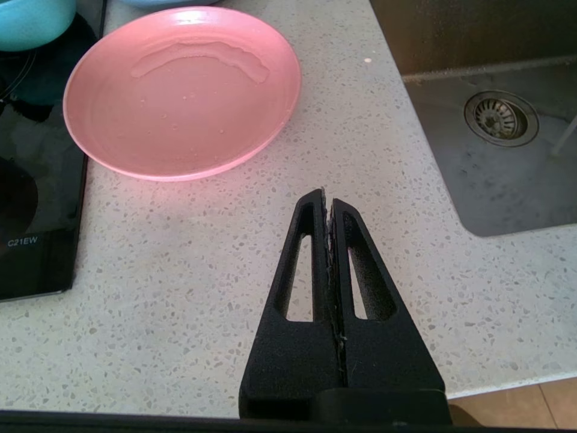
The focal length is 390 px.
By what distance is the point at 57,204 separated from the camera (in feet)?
1.02

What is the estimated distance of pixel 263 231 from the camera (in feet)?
0.96

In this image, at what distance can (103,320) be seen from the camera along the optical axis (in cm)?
26.6

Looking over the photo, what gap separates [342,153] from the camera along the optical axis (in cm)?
32.1

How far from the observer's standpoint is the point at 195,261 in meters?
0.28

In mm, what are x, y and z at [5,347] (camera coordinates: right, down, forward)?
(-192, 89, 258)

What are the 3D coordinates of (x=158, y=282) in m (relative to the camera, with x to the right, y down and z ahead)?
(-0.093, 0.047, 0.278)

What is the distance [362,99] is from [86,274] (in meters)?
0.27

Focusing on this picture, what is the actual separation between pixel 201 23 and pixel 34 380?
13.54 inches

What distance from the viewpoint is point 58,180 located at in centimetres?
32.1

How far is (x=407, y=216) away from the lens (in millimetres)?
296

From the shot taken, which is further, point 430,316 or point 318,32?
point 318,32

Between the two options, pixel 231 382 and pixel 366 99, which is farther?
pixel 366 99

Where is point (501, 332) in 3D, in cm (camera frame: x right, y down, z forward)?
(14.2, 7.7, 25.8)

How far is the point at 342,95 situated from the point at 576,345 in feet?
0.85

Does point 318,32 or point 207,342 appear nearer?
point 207,342

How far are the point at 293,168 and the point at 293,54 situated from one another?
0.11m

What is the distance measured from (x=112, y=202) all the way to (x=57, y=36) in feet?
0.75

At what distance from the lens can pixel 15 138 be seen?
0.35 m

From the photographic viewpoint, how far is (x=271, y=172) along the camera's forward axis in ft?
1.03

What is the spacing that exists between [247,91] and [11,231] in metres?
0.23
